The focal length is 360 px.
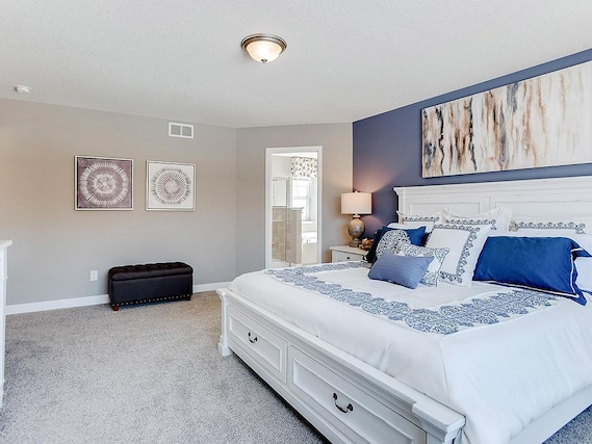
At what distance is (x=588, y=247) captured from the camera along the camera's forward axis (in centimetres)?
241

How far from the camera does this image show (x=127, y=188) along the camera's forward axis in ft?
14.9

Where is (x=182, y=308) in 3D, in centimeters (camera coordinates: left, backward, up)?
(136, -422, -103)

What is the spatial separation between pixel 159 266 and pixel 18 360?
1.89 m

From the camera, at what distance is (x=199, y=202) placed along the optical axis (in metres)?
5.10

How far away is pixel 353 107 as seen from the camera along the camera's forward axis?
422cm

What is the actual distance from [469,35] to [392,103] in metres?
1.57

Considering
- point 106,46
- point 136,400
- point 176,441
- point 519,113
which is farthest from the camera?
point 519,113

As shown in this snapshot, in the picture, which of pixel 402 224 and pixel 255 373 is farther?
pixel 402 224

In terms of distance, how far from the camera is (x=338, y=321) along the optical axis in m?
1.81

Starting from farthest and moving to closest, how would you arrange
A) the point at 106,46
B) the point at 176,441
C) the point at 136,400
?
the point at 106,46 > the point at 136,400 > the point at 176,441

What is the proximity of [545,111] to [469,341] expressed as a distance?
243 centimetres

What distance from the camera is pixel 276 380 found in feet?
7.35

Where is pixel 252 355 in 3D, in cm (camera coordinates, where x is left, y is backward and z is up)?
(31, -253, -95)

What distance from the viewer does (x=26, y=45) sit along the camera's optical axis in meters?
2.62

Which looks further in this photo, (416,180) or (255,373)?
(416,180)

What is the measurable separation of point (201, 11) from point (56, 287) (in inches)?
145

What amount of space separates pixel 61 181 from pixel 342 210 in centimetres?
344

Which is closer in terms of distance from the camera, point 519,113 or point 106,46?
point 106,46

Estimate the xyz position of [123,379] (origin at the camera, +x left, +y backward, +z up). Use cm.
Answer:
(122, -248, -111)

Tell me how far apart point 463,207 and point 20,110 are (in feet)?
16.1

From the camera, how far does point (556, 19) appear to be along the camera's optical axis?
7.59 feet

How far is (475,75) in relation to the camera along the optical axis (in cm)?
323
